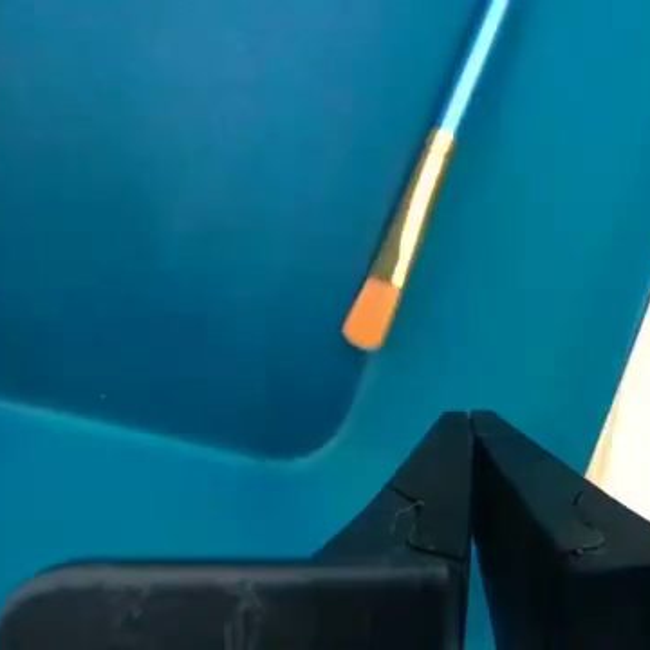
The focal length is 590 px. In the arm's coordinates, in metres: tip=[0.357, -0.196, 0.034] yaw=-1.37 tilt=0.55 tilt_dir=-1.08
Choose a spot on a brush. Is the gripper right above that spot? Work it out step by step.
Brush: at (405, 217)
Where the gripper would land: (372, 381)
Offset right in the picture: about 0.010 m
Offset up in the picture: about 0.040 m
Picture right, in the arm's axes = (cos(yaw), sin(yaw)) = (cos(-1.37), sin(-1.37)) = (0.199, -0.980)
Picture up, in the arm's axes = (-sin(yaw), cos(yaw)) = (0.980, 0.199)
Move = offset right * picture right + offset up * picture up = 0.010 * (0.199, -0.980) + 0.040 * (0.980, 0.199) = (0.041, -0.002) m
New position = tip + move = (0.357, -0.196) + (0.041, -0.002) = (0.398, -0.198) m
Distance to move = sqrt(0.041^2 + (-0.002)^2) = 0.041 m
Lined up (within 0.02 m)? 0.041 >= 0.02, so no
